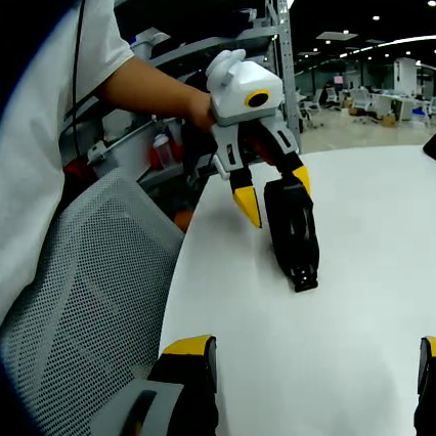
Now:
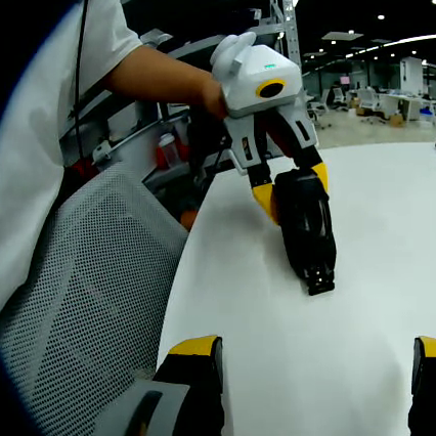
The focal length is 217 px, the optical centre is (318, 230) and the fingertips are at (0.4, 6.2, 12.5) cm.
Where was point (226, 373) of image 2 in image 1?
[220, 372]
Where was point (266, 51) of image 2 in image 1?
[255, 66]
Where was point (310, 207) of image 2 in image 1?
[295, 213]
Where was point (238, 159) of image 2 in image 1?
[223, 163]
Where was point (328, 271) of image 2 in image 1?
[313, 270]
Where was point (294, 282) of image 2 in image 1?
[281, 280]
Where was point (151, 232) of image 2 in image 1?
[149, 234]
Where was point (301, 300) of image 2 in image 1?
[287, 297]
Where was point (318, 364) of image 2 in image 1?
[305, 357]
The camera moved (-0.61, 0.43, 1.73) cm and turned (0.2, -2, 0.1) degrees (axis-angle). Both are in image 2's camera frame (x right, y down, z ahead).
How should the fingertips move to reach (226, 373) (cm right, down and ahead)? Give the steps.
Same point in image 1: (220, 372)
Lens distortion: too large to triangulate
Depth by eye ≈ 13.3 cm
Right of the camera ≈ -7.2 cm
Down from the camera ≈ 11.2 cm
Offset = (right, down, depth) - fingertips = (-7.2, 11.2, 13.3) - (0.4, 6.2, 12.5) = (-7.6, 5.0, 0.8) cm
Is that point where the fingertips would close? no
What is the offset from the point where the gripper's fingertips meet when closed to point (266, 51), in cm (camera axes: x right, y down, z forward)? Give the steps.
Same point in image 1: (255, 66)
Lens distortion: too large to triangulate
Depth by eye ≈ 14.4 cm
Right of the camera ≈ -4.7 cm
Down from the camera ≈ -16.4 cm
Offset = (right, down, depth) - fingertips = (-4.7, -16.4, 14.4) - (0.4, 6.2, 12.5) = (-5.1, -22.6, 1.9) cm
Is that point where the fingertips would close? no
